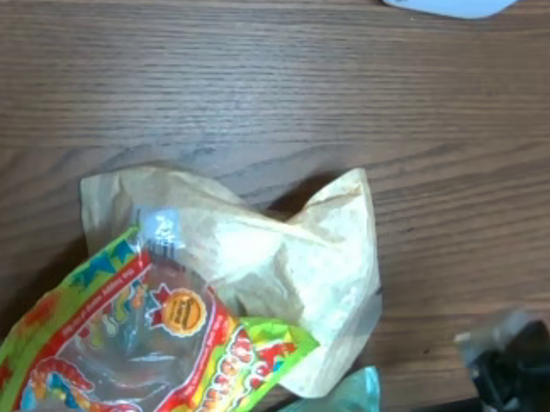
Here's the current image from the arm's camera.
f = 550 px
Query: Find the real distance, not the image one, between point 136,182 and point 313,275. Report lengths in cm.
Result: 12.0 cm
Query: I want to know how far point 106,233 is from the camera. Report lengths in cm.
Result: 34.4 cm
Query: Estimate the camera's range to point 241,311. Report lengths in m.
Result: 0.346 m
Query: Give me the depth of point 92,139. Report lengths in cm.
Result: 34.1 cm
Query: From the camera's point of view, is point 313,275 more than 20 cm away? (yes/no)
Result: Yes
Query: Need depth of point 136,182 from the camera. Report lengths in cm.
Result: 33.0 cm
